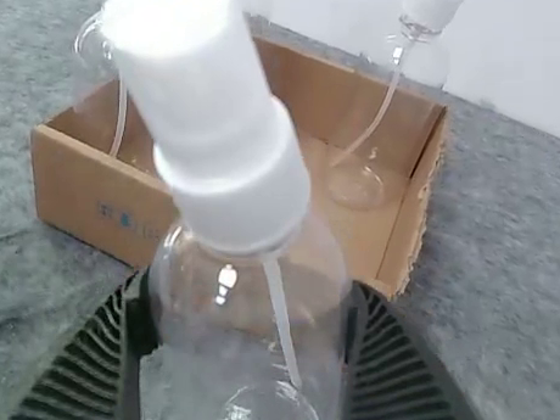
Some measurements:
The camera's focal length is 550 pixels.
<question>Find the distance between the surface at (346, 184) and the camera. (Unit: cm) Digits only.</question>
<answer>35.8</answer>
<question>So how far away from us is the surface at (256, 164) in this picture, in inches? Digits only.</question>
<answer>3.1</answer>
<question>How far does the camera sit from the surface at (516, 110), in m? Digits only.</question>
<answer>0.497</answer>
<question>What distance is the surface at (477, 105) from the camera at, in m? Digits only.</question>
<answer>0.488</answer>
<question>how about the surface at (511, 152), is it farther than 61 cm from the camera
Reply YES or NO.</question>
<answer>NO</answer>
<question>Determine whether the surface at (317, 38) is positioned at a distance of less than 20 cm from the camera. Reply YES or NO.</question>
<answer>NO</answer>
